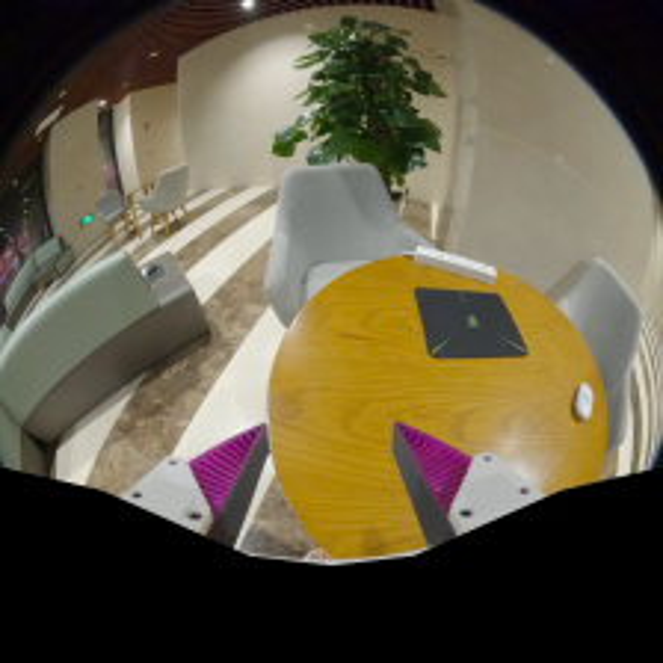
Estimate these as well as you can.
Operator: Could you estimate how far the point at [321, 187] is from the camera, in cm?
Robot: 105.6
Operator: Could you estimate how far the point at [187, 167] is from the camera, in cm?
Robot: 220.0
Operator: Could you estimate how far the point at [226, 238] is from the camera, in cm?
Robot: 252.2
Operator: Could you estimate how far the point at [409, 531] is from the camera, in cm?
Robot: 24.4
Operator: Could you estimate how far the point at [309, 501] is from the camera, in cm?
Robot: 28.2
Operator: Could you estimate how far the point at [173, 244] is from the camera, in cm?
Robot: 255.0
